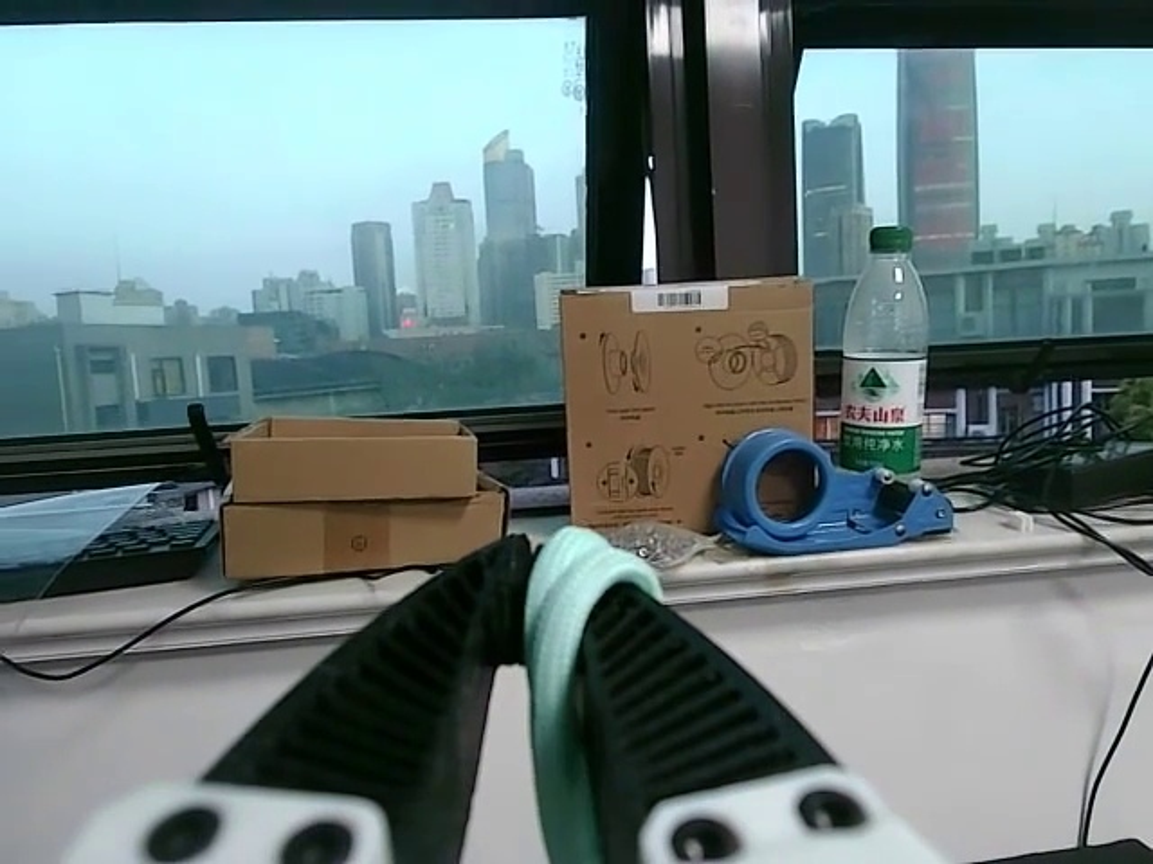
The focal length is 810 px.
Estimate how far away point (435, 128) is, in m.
0.636
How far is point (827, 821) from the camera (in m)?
0.077
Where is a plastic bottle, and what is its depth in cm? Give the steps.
Location: (887, 315)
Endpoints: (877, 465), (892, 228)
Size in the image = sqrt((892 - 877)**2 + (465 - 228)**2) = 237 px
Actual size ~ 13.1 cm
Distance = focal length * actual size / size in the image = 810 * 13.1 / 237 = 44.8 cm
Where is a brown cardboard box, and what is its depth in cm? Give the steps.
Location: (678, 369)
Endpoints: (565, 413), (812, 400)
Size in the image = sqrt((812 - 565)**2 + (413 - 400)**2) = 247 px
Actual size ~ 13.1 cm
Distance = focal length * actual size / size in the image = 810 * 13.1 / 247 = 43.0 cm
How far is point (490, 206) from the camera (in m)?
0.649
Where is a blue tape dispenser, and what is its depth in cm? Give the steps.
Location: (867, 508)
Endpoints: (722, 473), (902, 539)
Size in the image = sqrt((902 - 722)**2 + (539 - 473)**2) = 192 px
Actual size ~ 9.2 cm
Distance = focal length * actual size / size in the image = 810 * 9.2 / 192 = 38.8 cm
